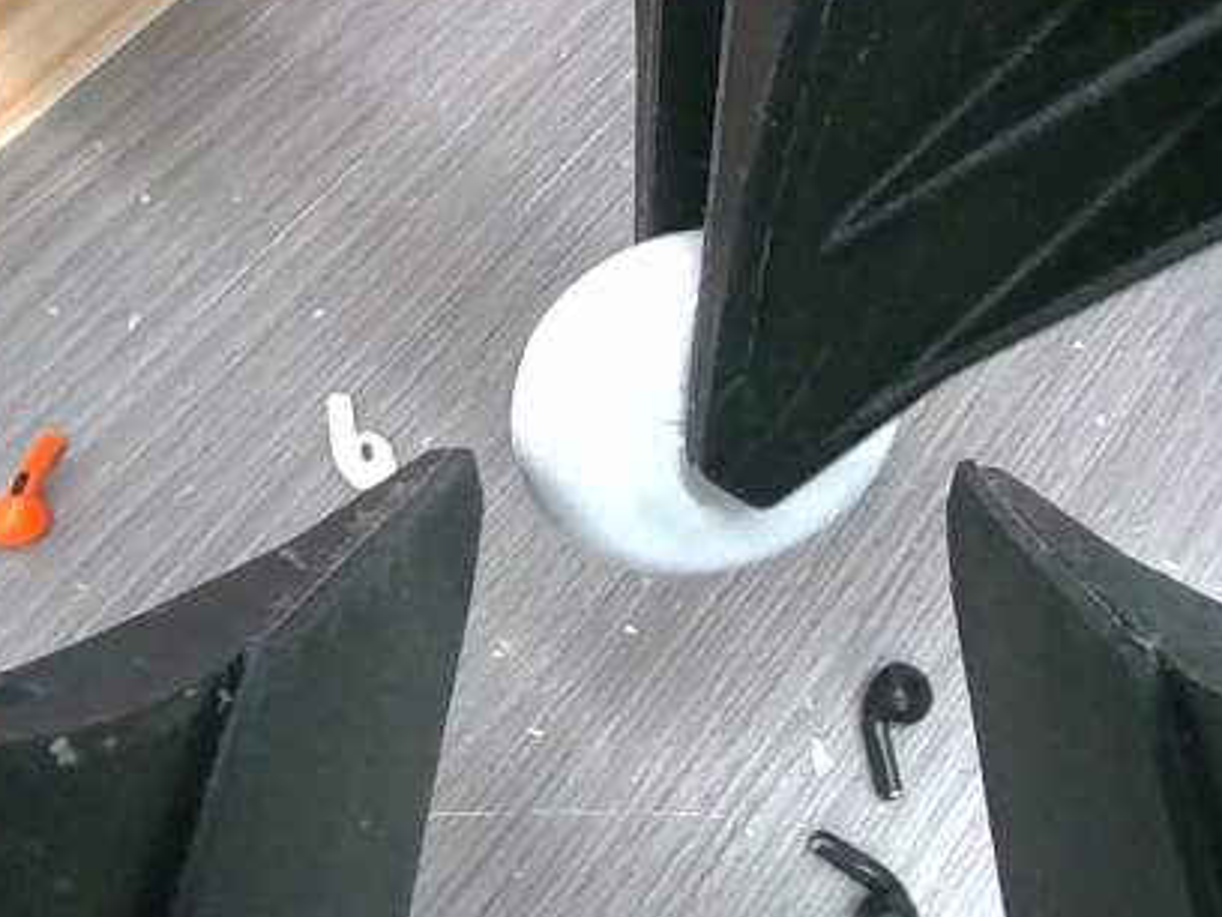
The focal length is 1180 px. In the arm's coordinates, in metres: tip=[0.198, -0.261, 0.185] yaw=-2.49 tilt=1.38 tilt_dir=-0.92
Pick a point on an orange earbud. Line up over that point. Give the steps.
Orange earbud: pixel (16, 519)
Spot straight below the gripper: (708, 479)
Gap right in the picture ≈ -0.180 m
Gap up in the picture ≈ 0.046 m, after correcting for the viewing angle (in raw pixels, the point is below the landing spot)
Picture right, in the arm's axes = (cos(yaw), sin(yaw)) = (cos(-2.49), sin(-2.49)) = (-0.795, -0.606)
Picture up, in the arm's axes = (-sin(yaw), cos(yaw)) = (0.606, -0.795)
Move = gap right × picture right + gap up × picture up = -0.180 × (-0.795, -0.606) + 0.046 × (0.606, -0.795) = (0.171, 0.073) m
Goal = tip + move = (0.198, -0.261) + (0.171, 0.073) = (0.369, -0.188) m
Length of the move = √(0.171² + 0.073²) = 0.186 m
Lined up before the move (within 0.02 m)? 0.186 ≥ 0.02, so no
